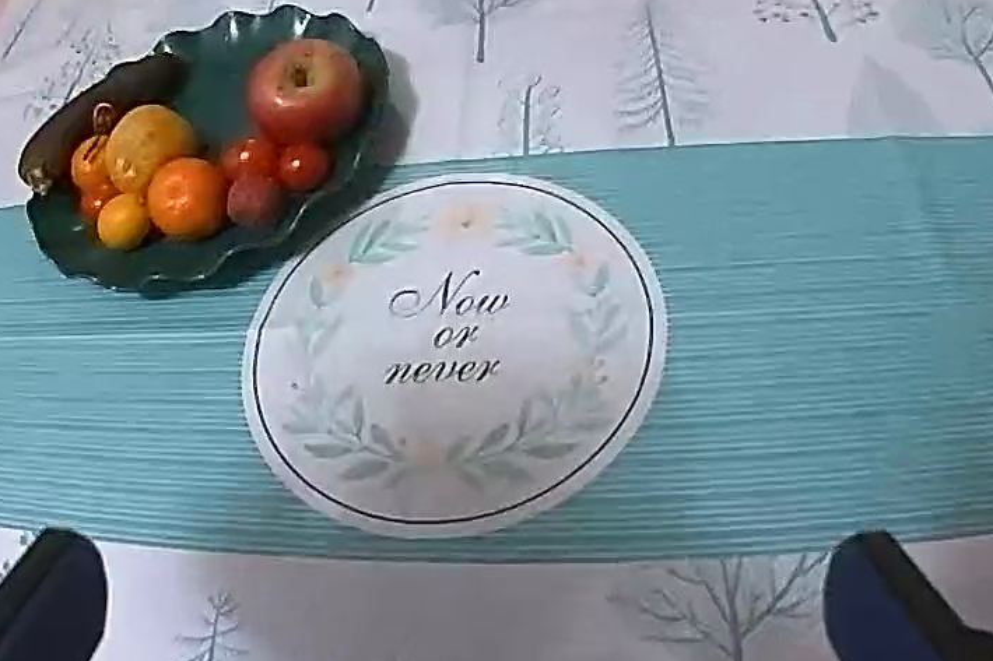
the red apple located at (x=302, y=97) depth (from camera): 45.6 cm
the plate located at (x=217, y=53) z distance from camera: 56.8 cm
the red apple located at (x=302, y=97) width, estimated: 6.6 cm
